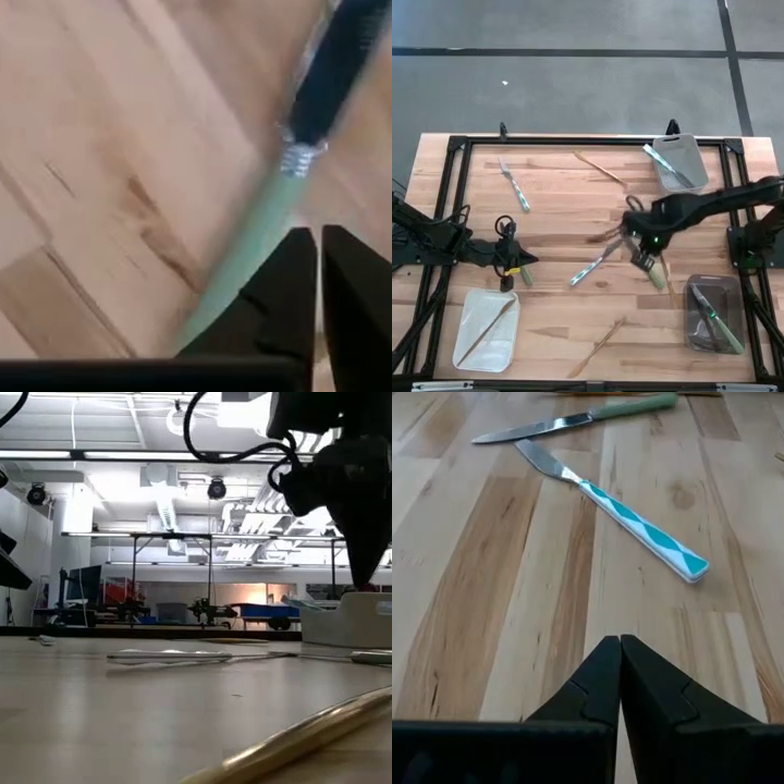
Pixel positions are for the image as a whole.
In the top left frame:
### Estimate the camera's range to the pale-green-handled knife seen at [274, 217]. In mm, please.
188

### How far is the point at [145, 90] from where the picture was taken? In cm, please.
18.5

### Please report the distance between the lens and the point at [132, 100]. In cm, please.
18.7

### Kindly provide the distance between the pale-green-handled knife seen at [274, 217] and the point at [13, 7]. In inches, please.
4.6

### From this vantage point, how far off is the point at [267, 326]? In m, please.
0.065

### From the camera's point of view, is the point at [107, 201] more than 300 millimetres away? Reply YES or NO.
NO

